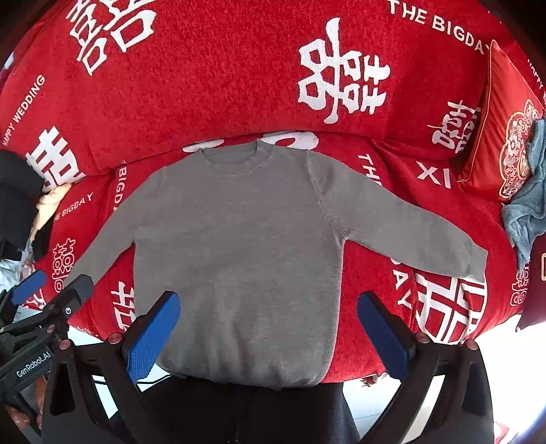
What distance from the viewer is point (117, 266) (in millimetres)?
400

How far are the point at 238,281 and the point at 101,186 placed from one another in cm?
56.5

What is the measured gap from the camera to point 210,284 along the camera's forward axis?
1.152 ft

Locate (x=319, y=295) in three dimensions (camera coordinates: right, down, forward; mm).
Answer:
(85, 104, 328)

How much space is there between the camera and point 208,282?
1.157 feet

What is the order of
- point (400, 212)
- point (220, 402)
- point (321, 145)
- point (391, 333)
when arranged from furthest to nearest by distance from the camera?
1. point (321, 145)
2. point (400, 212)
3. point (220, 402)
4. point (391, 333)

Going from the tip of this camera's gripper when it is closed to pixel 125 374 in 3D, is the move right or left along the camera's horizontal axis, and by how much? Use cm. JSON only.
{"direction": "left", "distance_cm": 5.1}

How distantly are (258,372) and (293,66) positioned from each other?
53.2cm

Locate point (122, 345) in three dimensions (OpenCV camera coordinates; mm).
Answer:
(-60, 46, 61)

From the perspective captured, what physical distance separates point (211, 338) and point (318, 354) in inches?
7.46

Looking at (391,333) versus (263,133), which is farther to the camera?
(263,133)

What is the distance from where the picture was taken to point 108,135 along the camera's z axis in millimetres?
357

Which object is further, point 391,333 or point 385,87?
point 385,87

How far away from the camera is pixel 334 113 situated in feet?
1.138

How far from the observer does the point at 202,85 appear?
29.3 centimetres

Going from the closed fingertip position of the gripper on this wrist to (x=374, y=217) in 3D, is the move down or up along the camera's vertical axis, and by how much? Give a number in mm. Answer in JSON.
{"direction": "up", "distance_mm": 66}

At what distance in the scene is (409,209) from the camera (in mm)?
363

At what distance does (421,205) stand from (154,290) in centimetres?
58.3

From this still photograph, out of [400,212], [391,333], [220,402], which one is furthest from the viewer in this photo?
[400,212]

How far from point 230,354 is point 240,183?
12.69 inches

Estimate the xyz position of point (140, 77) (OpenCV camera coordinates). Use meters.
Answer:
(-0.237, -0.288, 0.255)

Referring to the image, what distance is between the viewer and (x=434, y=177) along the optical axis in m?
0.374

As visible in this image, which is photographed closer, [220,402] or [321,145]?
[220,402]

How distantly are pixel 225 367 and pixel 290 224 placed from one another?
0.293 metres

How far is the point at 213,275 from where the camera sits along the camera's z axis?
0.356 m

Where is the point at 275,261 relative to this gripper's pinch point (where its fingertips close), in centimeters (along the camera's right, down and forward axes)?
(1.1, 1.3, 22.4)

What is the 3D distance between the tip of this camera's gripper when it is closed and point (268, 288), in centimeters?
22.1
